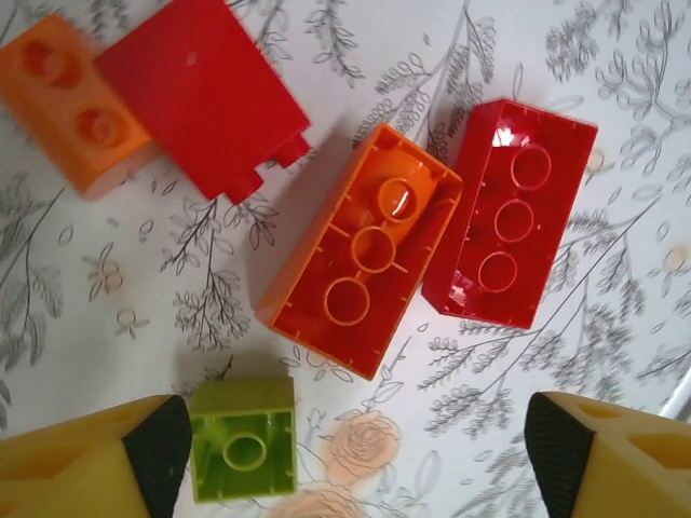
<question>With only rightward moves allowed in the camera's view, which of the red block at (206, 91) or the upturned orange brick at (362, 251) should be moved to close the gap between them?</question>
<answer>the red block</answer>
<question>If the gripper ignored the item closer to the image's bottom edge, which of the lime green brick at (243, 454) or the red block at (206, 91) would it pick?</question>
<answer>the red block</answer>
<question>Would moving the lime green brick at (243, 454) a bit to the right, as the camera sees it, bring it sideways closer to the upturned red brick at (510, 212)?</question>
<answer>yes</answer>
<question>If the upturned red brick at (510, 212) and the red block at (206, 91) traded places, would the upturned red brick at (510, 212) end up to the left or right of the red block at (206, 91)?</question>
<answer>left</answer>
<question>If a caption for this image read 'the lime green brick at (243, 454) is on the right, the upturned orange brick at (362, 251) is on the left', would the caption contain an error?</question>
<answer>yes</answer>
